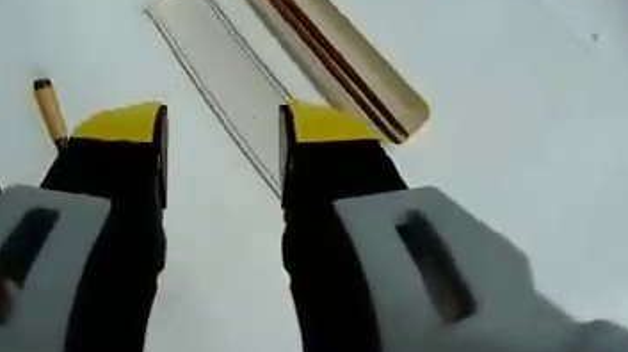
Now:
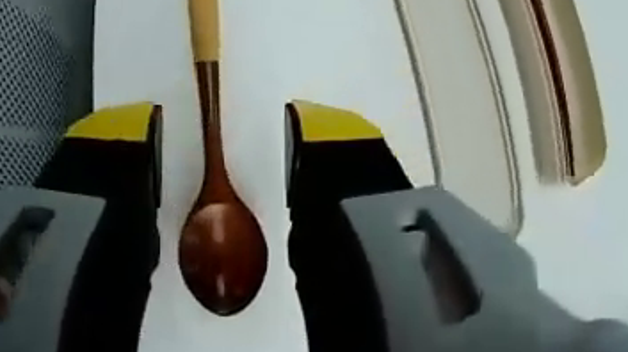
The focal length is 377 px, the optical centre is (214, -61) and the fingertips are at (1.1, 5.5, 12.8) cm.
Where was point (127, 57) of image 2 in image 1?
[5, 158]
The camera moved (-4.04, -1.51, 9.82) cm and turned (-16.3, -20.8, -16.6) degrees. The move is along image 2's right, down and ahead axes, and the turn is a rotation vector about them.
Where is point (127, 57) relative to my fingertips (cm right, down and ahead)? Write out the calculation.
In image 1: (5, 158)
Lens distortion: too large to triangulate
Depth ≈ 18.9 cm
Right of the camera ≈ -4.7 cm
Down from the camera ≈ 6.3 cm
From the fingertips = (right, down, depth) - fingertips = (-4.7, 6.3, 18.9) - (1.1, 5.5, 12.8) = (-5.8, 0.8, 6.1) cm
Between the fingers? no
